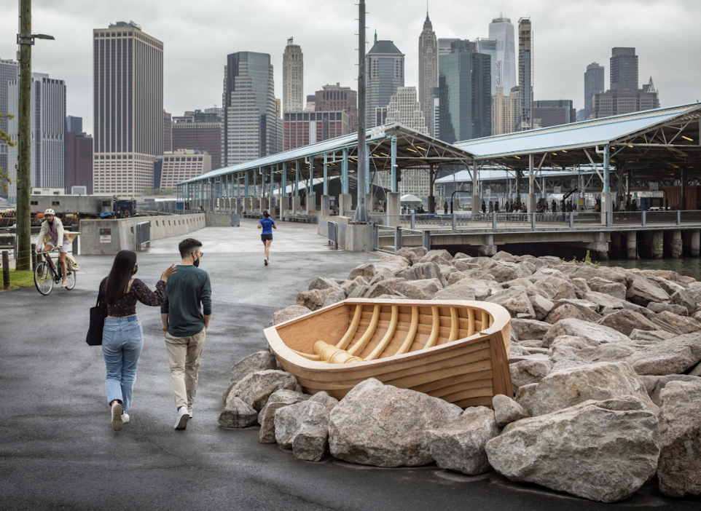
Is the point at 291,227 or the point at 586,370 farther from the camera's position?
the point at 291,227

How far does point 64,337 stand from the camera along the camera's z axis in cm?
1034

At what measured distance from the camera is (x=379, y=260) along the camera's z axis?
68.9ft

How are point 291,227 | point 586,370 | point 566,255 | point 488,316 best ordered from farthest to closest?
point 291,227 → point 566,255 → point 488,316 → point 586,370

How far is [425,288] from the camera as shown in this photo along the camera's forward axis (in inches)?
506

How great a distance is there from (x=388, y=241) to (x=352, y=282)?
16.9 meters

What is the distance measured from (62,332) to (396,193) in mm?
31282

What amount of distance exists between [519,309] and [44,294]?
33.7ft

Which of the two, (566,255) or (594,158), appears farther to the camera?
(594,158)

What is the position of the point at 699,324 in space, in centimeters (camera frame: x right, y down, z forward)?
(616, 121, 1123)

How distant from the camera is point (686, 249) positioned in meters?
41.8

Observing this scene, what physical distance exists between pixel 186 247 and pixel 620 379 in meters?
4.33

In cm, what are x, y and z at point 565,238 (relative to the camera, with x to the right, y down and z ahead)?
(1224, -98, 3634)

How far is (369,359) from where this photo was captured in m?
7.81

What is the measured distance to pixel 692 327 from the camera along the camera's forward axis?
1106 centimetres

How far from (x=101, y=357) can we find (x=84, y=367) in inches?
23.8

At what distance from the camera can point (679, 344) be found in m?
7.21

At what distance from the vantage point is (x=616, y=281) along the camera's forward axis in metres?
16.6

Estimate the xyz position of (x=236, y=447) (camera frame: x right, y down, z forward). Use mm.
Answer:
(-1087, 1830, 6074)

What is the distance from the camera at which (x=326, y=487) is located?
512 cm

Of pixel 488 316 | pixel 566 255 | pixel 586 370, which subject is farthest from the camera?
pixel 566 255

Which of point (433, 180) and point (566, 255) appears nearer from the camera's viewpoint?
point (566, 255)

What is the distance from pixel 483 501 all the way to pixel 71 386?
17.5 ft
